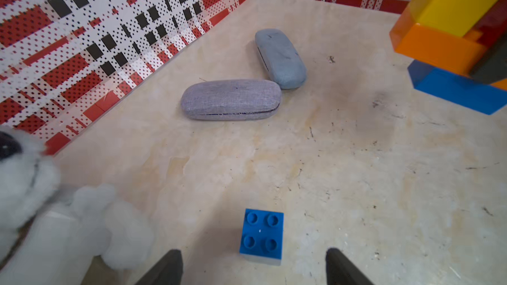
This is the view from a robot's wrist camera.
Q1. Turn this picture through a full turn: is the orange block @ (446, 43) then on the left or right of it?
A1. right

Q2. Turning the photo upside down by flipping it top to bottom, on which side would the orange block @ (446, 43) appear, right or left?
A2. right

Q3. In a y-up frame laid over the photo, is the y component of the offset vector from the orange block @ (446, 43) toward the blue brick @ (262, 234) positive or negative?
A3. negative

